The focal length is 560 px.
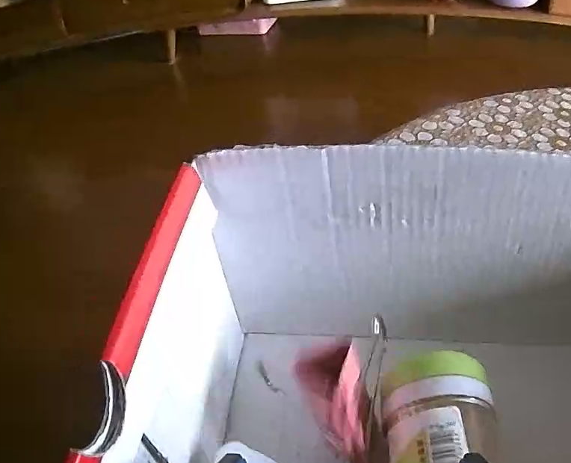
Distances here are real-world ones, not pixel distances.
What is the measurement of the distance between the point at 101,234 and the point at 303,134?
519 millimetres

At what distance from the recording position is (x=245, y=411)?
249 millimetres

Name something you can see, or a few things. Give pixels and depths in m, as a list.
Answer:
- green lid (437, 368): 0.199 m
- white cardboard box (510, 222): 0.206 m

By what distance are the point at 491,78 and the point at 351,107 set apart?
0.406 m

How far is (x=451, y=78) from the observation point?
143.7 centimetres

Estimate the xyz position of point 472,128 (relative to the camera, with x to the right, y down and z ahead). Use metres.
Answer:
(0.134, -0.080, 0.393)

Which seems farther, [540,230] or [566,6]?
[566,6]

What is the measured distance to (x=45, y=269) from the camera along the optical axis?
115.0cm

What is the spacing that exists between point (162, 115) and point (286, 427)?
1366mm

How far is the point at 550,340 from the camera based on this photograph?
24.3 cm

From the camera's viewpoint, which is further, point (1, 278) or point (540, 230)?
point (1, 278)

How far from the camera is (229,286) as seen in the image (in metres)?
0.258

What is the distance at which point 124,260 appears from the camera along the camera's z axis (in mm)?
1125

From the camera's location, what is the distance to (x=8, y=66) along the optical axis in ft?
6.568

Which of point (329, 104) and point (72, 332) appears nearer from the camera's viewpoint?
point (72, 332)

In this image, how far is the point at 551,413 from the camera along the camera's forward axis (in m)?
0.222

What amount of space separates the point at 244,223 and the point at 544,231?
0.122 m

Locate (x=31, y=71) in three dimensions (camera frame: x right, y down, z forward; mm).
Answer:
(-961, -635, 1914)
